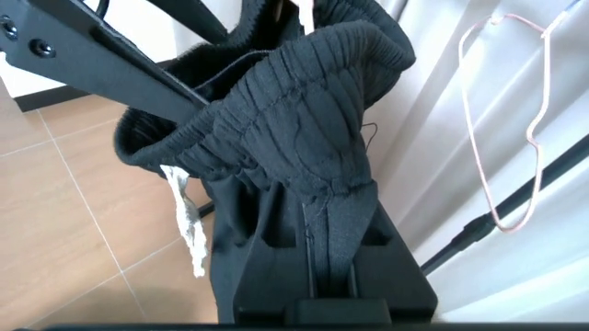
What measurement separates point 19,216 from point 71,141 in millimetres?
421

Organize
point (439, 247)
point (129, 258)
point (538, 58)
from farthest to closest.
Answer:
point (129, 258)
point (439, 247)
point (538, 58)

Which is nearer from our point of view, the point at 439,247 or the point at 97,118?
the point at 439,247

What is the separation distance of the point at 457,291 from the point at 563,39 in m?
0.778

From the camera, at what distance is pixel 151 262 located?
1159mm

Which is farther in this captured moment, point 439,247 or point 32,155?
point 32,155

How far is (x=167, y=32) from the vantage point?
1.703m

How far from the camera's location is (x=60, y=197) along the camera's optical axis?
3.978 feet

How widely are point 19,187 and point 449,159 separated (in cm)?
160.8

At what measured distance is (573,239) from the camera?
0.633m

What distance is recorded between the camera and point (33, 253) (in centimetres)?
106.0

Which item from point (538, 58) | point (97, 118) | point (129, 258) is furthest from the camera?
point (97, 118)

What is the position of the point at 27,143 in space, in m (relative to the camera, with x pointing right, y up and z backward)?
(-1.214, 0.104, -1.331)

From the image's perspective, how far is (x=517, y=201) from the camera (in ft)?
1.442

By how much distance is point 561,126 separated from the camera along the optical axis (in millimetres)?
557

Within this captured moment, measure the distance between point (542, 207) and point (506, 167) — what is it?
0.500ft

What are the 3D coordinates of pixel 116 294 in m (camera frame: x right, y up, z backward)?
(-0.632, -0.461, -1.048)

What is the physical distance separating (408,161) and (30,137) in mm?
1644

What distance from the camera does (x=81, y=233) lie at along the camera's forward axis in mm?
1147

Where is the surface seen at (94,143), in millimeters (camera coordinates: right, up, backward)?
(-970, 111, -1431)

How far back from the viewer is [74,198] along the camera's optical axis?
1.226m

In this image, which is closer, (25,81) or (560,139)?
(560,139)

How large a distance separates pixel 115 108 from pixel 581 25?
6.050 feet
